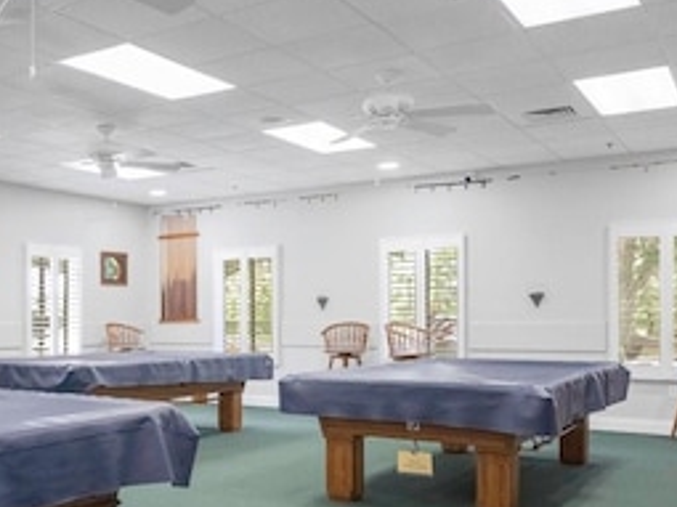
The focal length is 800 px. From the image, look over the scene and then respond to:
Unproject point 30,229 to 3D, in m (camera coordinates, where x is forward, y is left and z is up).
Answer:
(10.23, 4.10, 0.34)

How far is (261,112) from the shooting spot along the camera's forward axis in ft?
23.4

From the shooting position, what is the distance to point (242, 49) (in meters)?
5.43

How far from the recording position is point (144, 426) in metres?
2.85

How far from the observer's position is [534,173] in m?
10.3

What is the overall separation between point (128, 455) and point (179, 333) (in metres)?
9.55

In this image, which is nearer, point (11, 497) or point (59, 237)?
point (11, 497)

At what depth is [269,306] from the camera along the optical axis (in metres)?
11.7

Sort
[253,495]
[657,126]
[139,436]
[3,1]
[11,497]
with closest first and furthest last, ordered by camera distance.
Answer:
[11,497] < [139,436] < [3,1] < [253,495] < [657,126]

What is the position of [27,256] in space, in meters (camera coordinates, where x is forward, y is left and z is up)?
(10.12, 4.11, -0.01)

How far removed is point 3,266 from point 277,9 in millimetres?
6525

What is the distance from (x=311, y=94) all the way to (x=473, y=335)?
4763mm

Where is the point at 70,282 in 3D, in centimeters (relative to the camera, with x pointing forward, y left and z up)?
(1084, 376, -40)

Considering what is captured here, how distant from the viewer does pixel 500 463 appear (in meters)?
5.07

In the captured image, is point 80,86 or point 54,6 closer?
point 54,6

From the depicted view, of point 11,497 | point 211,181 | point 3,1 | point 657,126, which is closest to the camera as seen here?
point 11,497

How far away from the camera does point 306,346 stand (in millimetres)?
11307

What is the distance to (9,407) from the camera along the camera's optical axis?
305 cm

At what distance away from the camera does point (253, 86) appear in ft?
20.7

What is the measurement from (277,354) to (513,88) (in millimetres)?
5726

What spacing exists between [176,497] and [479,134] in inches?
192

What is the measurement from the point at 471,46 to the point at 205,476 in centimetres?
354

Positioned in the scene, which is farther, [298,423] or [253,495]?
[298,423]
